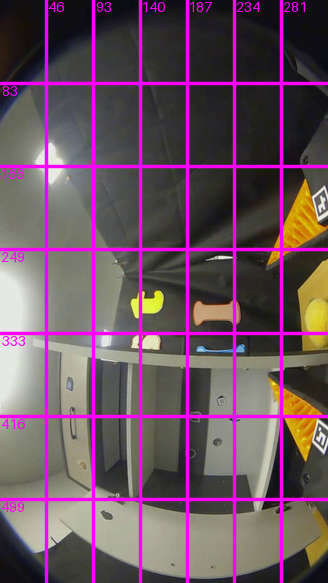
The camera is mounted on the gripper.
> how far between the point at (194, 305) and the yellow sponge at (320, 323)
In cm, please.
approx 78.6 centimeters
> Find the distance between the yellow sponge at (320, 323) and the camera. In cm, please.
Close to 51.1 centimeters.
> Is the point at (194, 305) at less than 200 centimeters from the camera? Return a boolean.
true
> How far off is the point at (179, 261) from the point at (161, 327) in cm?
41.8 centimeters
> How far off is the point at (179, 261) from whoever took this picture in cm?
Its depth is about 124.5 centimeters.
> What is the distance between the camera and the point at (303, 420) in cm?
Depth: 6.9 centimeters.
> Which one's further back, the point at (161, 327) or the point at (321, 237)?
The more distant is the point at (161, 327).
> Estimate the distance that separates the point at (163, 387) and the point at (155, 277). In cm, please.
approx 79.2 centimeters
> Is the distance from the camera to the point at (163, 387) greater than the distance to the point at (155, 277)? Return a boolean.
false
